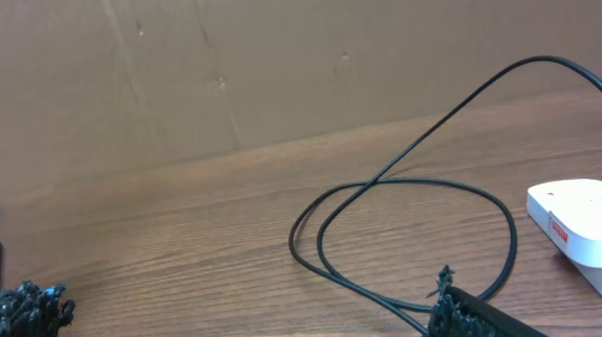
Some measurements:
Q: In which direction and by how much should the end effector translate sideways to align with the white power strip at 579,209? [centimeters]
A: 24.8 centimeters to the right
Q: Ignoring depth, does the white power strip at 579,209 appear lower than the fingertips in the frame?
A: no
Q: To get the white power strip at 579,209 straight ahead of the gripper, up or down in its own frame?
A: down
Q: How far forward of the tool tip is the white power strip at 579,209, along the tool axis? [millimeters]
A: 179 millimeters
